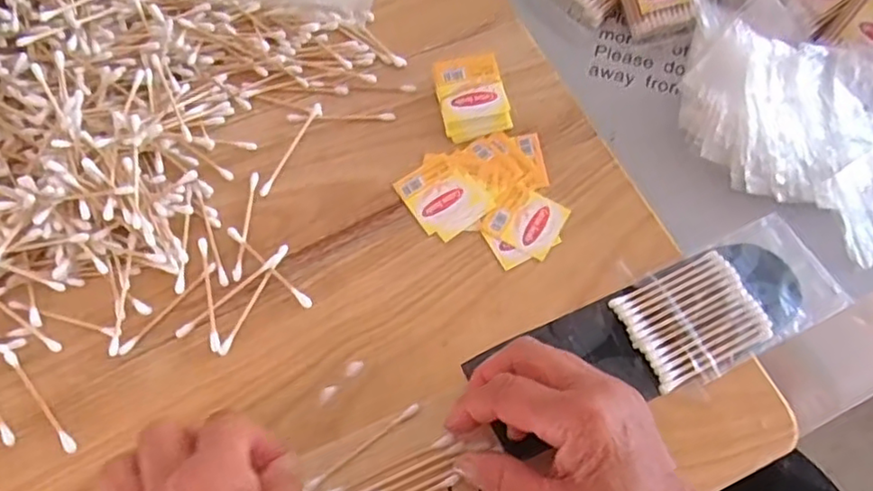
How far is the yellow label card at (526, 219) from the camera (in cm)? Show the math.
Edges: (491, 211), (554, 243)
True size ≈ 4.2 cm
Size in pixels = √((554 − 491)² + (243 − 211)²) = 71 px
Focal length ≈ 630 px
Distance = focal length × true size / size in pixels = 630 × 4.2 / 71 = 37.3 cm
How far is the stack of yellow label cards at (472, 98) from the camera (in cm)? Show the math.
Edges: (462, 57), (482, 136)
True size ≈ 5.3 cm
Size in pixels = √((482 − 462)² + (136 − 57)²) = 81 px
Distance = focal length × true size / size in pixels = 630 × 5.3 / 81 = 41.2 cm
